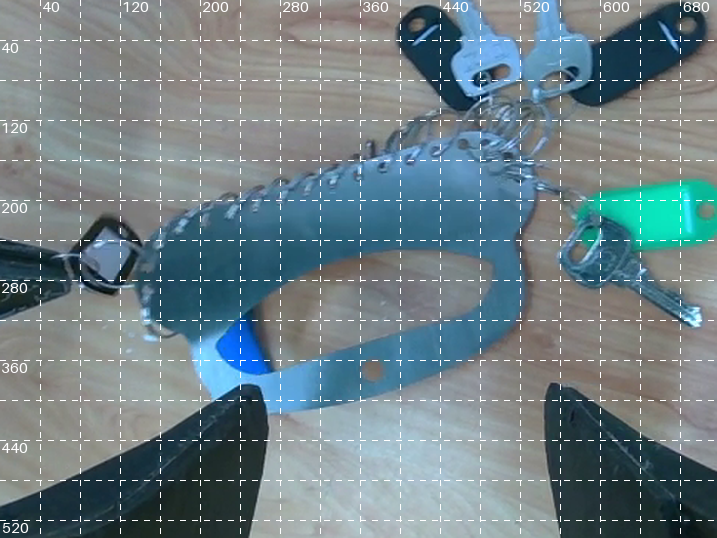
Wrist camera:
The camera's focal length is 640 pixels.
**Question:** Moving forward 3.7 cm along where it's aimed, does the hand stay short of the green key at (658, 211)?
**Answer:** Yes.

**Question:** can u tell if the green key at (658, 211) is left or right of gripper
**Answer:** Right.

